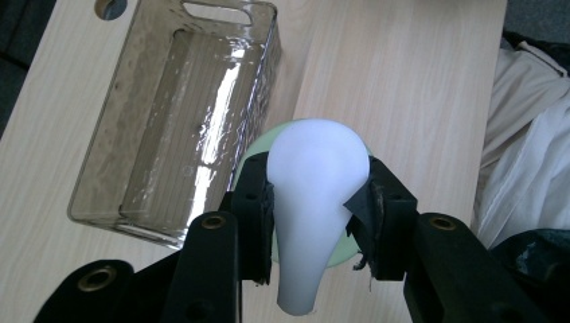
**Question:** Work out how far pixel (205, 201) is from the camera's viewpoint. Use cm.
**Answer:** Roughly 35.3 cm from the viewpoint.

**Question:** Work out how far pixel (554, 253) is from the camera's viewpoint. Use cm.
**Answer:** Roughly 28.9 cm from the viewpoint.

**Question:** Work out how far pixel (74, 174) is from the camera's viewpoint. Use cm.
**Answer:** Roughly 37.5 cm from the viewpoint.

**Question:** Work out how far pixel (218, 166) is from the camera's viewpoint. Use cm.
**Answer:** Roughly 35.8 cm from the viewpoint.

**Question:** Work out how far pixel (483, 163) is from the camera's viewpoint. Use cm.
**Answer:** Roughly 37.0 cm from the viewpoint.

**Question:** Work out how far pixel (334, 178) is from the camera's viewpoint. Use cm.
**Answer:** Roughly 9.0 cm from the viewpoint.

